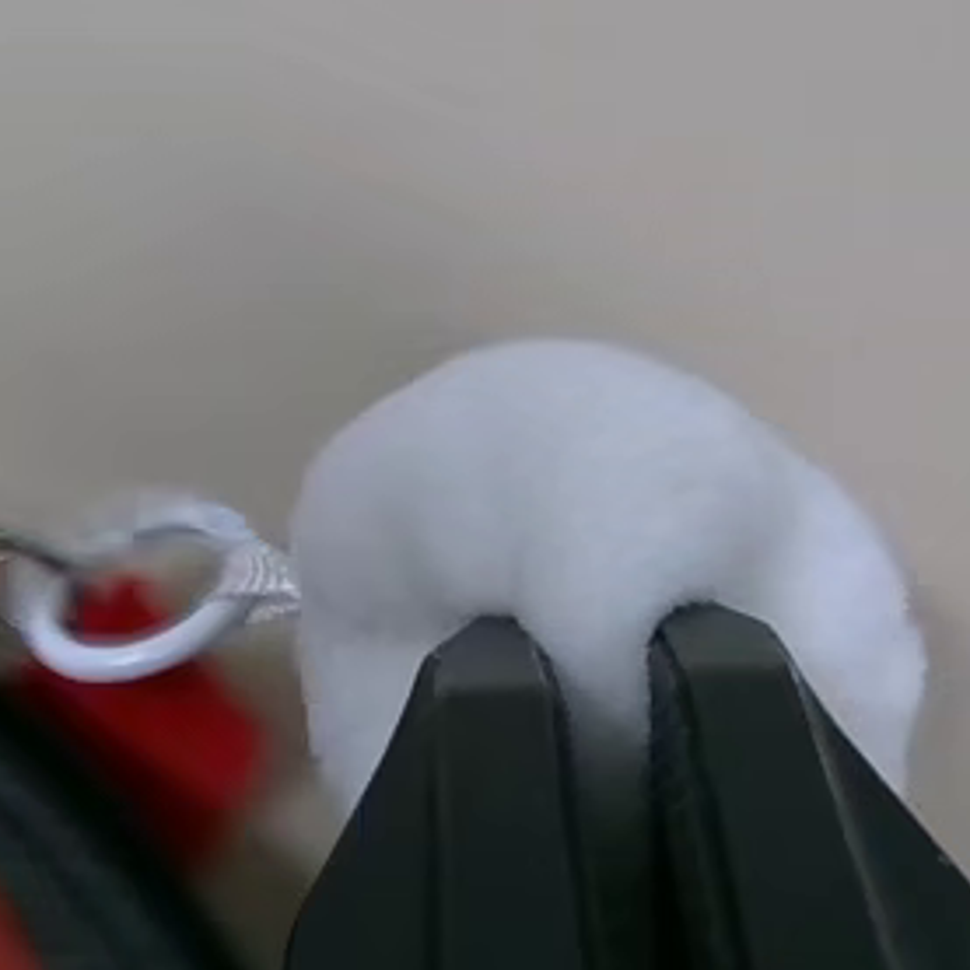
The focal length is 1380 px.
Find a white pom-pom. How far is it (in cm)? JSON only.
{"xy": [576, 477], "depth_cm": 9.2}
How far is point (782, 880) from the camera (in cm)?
6.5
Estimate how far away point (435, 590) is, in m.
0.096
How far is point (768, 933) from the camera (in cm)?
6.3
